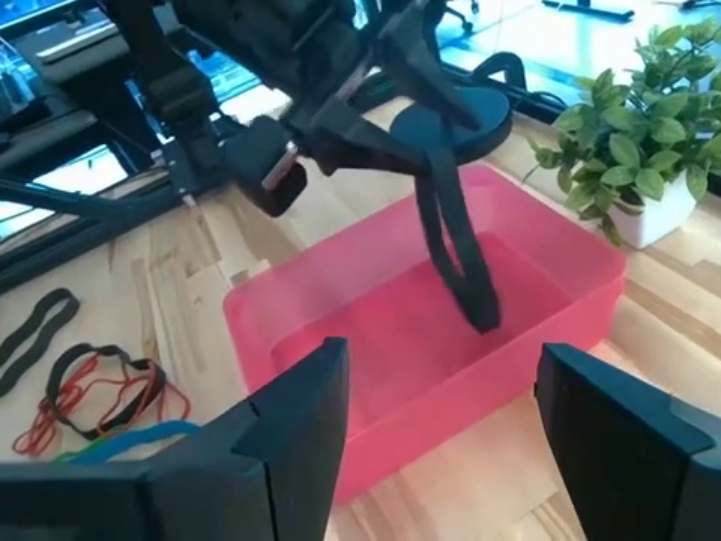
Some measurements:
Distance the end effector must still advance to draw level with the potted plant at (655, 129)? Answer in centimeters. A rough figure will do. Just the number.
22
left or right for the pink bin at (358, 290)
left
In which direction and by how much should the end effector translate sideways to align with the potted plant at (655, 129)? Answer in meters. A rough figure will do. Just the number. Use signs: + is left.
-0.15
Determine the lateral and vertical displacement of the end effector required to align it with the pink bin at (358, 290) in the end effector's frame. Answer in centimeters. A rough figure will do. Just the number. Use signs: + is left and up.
5, -12
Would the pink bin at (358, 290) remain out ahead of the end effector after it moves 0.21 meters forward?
yes
